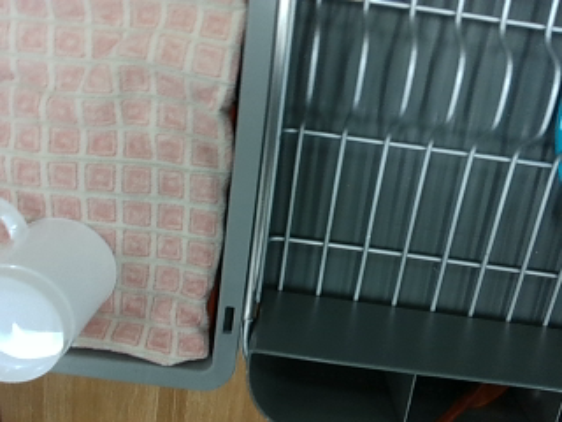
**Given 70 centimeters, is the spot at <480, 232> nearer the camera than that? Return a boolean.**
True

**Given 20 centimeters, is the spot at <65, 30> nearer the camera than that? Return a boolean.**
False

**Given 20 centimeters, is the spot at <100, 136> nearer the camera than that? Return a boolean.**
False

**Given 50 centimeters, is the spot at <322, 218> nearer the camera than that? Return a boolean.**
True

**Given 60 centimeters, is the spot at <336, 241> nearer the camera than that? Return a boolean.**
True

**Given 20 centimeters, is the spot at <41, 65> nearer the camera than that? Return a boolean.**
False

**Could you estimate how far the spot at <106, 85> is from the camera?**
About 32.4 centimeters.

